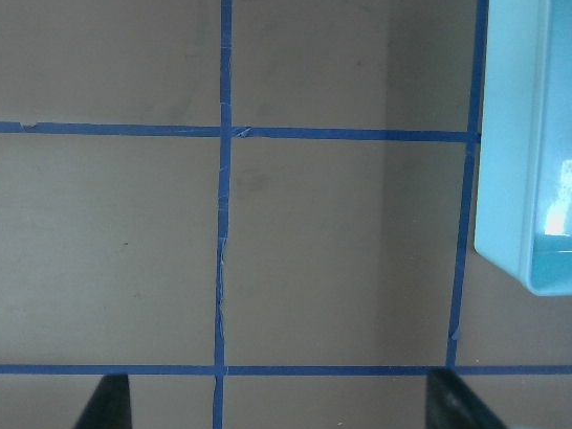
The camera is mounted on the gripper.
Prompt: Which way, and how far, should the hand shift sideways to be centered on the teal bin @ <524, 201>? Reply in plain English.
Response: Seen from the wrist camera, the teal bin @ <524, 201> is offset from the fingertips by 22 centimetres right.

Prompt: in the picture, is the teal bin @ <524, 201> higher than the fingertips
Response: Yes.

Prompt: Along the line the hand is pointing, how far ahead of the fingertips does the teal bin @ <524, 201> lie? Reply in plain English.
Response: The approach depth from the fingertips to the teal bin @ <524, 201> is about 25 centimetres.

